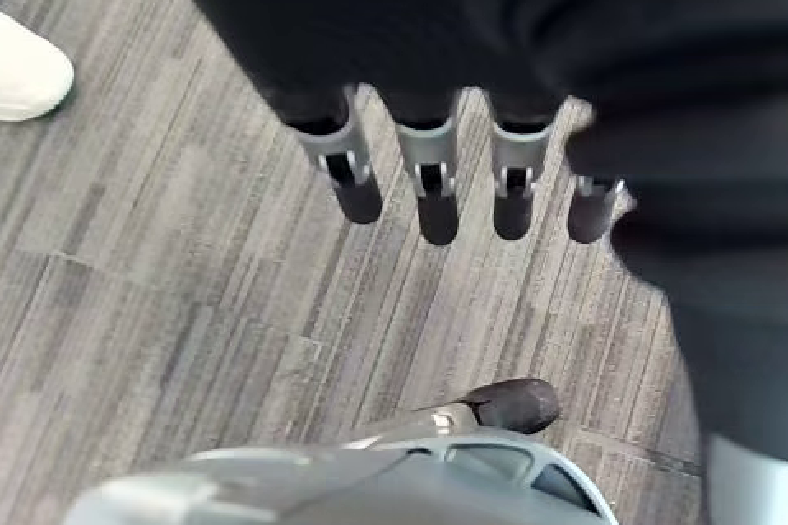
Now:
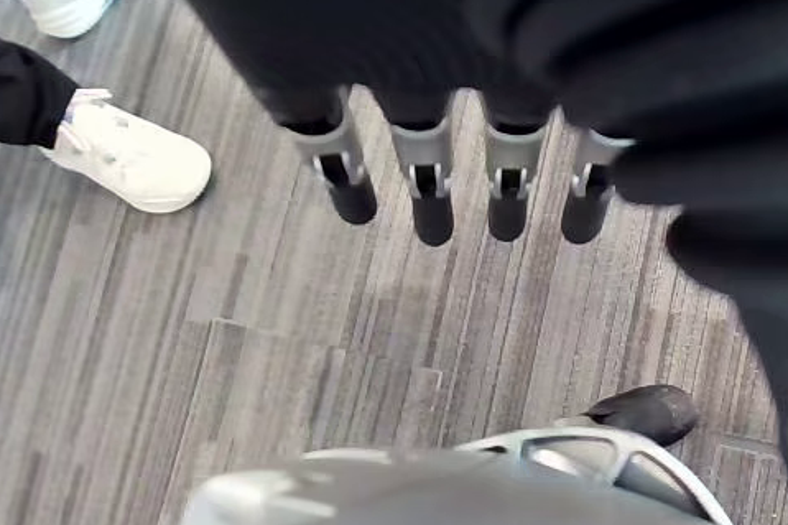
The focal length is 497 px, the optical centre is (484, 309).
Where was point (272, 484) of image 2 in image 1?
moved
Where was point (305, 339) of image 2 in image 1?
[166, 290]
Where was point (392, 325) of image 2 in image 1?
[271, 288]
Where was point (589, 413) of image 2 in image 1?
[466, 400]
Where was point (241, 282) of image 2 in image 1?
[93, 216]
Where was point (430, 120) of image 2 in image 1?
on the gripper
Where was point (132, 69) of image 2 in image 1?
out of view
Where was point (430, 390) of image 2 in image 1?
[305, 361]
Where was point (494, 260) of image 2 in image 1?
[389, 238]
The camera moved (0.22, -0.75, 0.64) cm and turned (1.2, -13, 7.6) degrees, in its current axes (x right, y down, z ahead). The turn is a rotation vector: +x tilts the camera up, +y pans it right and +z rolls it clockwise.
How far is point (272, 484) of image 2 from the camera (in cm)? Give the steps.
In image 1: it moved, so can't triangulate
Depth by eye ≈ 10.2 cm
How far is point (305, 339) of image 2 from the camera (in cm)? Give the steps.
In image 1: (166, 290)
Lens distortion: small
With the camera's turn undone = (166, 290) rotated by (-1.2, 13, -7.6) degrees = (307, 333)
Shift in y = 333 - 339 = -6 px, too small to triangulate
Depth by eye ≈ 60.4 cm
